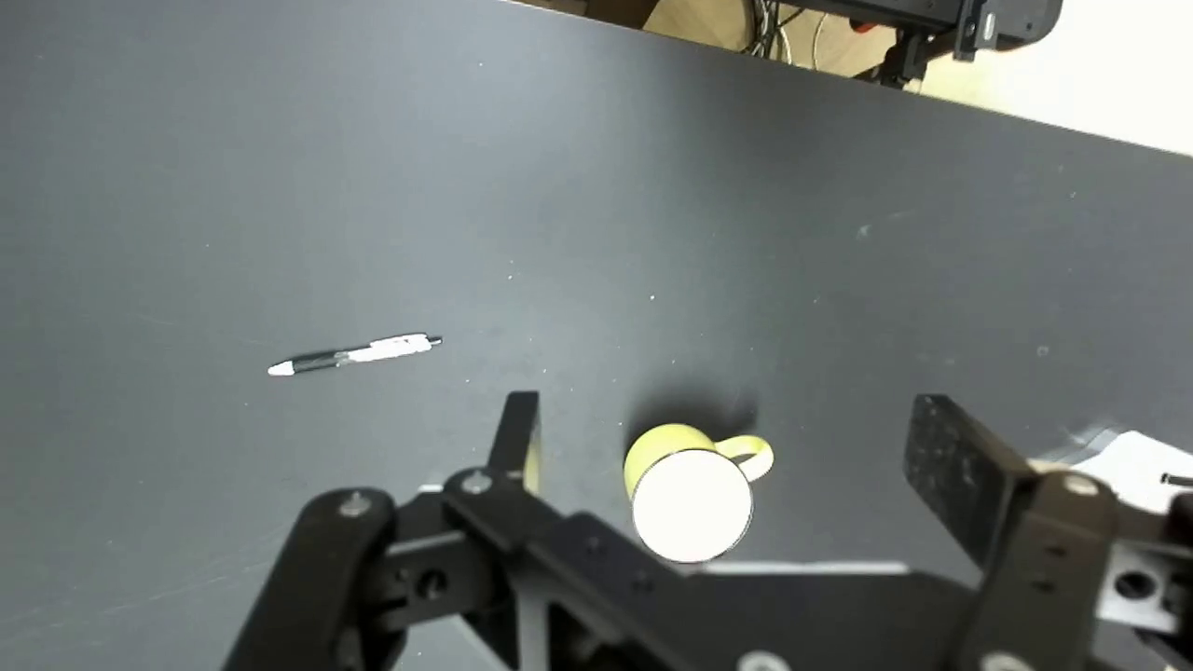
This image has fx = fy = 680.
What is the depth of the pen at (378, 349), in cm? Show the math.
Actual size ≈ 14.4 cm
Opposite edges: (267, 372), (441, 337)
Size in pixels = √((441 − 267)² + (372 − 337)²) = 177 px
Distance from the camera = focal length × actual size / size in pixels = 680 × 14.4 / 177 = 55.3 cm
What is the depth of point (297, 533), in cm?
10.2
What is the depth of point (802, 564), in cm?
64.8
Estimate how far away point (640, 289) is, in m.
0.585
